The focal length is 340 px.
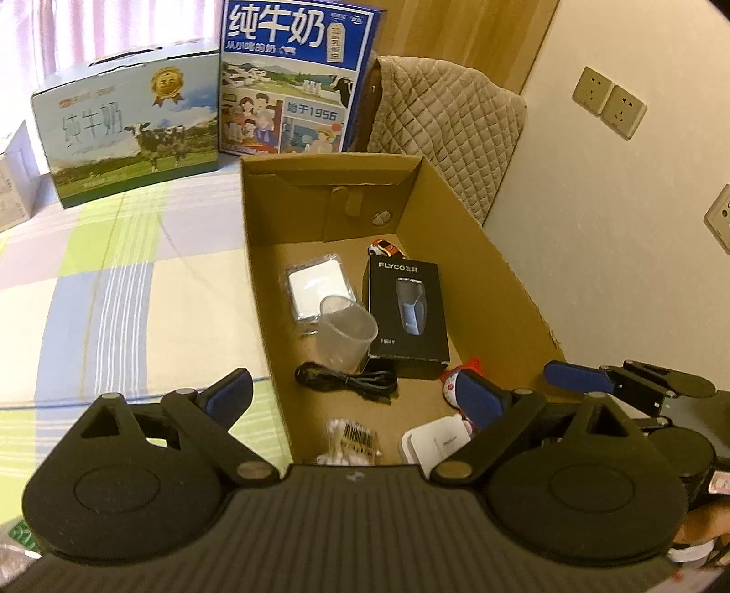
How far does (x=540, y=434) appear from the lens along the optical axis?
0.08 m

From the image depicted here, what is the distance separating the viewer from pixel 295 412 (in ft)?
0.97

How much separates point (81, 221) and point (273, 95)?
34.3 cm

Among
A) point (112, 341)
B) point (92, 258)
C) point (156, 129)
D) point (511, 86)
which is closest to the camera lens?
point (112, 341)

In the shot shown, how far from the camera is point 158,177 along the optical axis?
44.1cm

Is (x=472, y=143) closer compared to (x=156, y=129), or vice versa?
(x=156, y=129)

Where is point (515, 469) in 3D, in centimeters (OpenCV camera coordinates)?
(3.2, 3.6, 5.6)

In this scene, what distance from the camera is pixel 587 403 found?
7.8cm

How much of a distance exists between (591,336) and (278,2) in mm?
857

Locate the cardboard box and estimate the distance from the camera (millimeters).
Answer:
[497, 278], 296 millimeters

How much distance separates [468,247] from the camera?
33.1cm

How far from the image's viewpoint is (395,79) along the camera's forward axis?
50.5cm

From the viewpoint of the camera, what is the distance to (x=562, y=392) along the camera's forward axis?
228 millimetres

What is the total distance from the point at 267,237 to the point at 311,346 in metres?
0.15

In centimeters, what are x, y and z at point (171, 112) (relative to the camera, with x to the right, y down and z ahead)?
(-25.7, -24.7, 37.4)

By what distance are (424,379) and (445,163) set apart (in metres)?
0.53

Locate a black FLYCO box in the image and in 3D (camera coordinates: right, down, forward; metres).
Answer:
(408, 314), at (0.051, 0.024, 0.335)

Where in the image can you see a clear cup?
[345, 331]

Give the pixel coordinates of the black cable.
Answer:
(346, 379)

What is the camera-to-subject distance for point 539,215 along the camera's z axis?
2.364 feet

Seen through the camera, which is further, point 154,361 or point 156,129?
point 156,129
